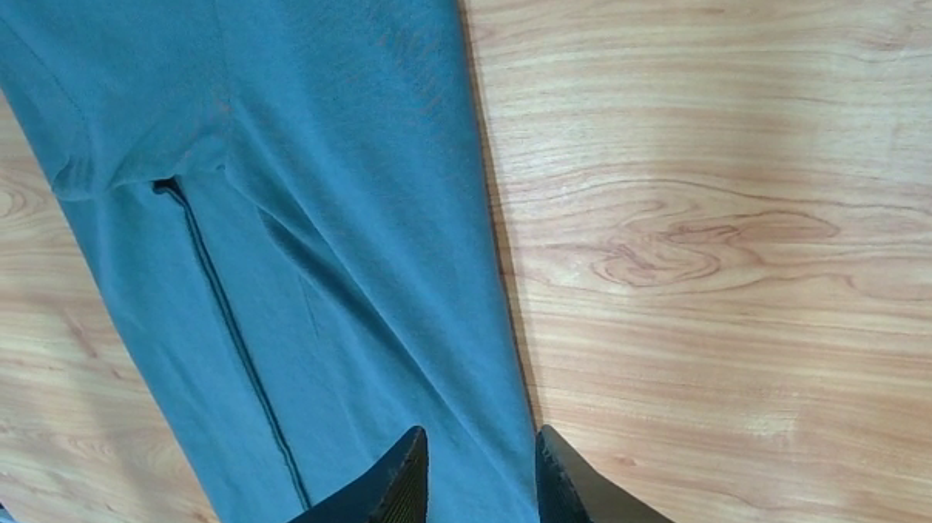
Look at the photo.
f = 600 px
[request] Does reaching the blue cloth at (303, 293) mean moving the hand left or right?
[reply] left
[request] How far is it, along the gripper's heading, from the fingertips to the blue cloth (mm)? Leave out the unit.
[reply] 127
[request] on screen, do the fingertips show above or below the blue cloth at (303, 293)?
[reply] below
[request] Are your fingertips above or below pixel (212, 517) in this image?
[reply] above
